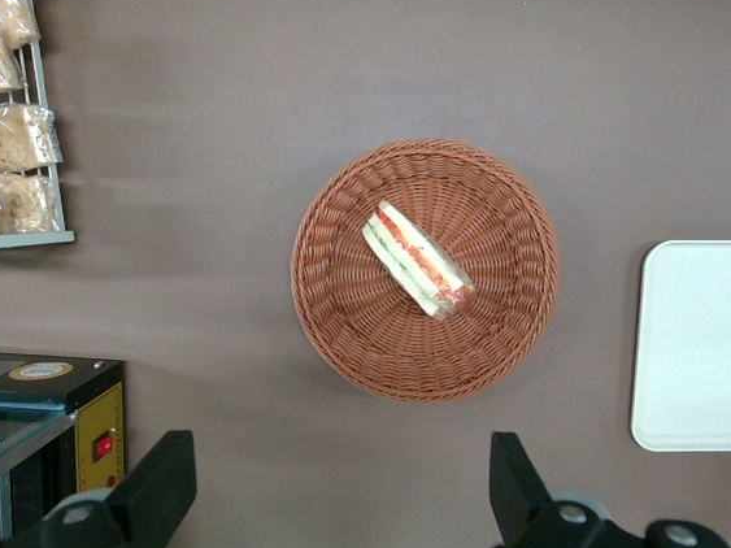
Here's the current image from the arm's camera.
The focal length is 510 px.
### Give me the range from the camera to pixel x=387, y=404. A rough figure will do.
Pixel x=387, y=404 has a depth from the camera of 63 centimeters.

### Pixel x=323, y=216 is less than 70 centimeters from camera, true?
yes

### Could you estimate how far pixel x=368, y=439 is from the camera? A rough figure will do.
In camera coordinates, pixel x=368, y=439 has a depth of 64 centimeters.

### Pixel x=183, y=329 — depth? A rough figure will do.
Pixel x=183, y=329 is at a depth of 63 centimeters.

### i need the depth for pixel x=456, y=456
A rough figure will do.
As far as I can tell, pixel x=456, y=456 is 64 centimeters from the camera.

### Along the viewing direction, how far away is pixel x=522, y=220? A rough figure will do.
In this image, the depth of pixel x=522, y=220 is roughly 55 centimeters.

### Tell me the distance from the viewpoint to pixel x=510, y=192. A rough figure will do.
Relative to the camera, pixel x=510, y=192 sits at a depth of 54 centimeters.

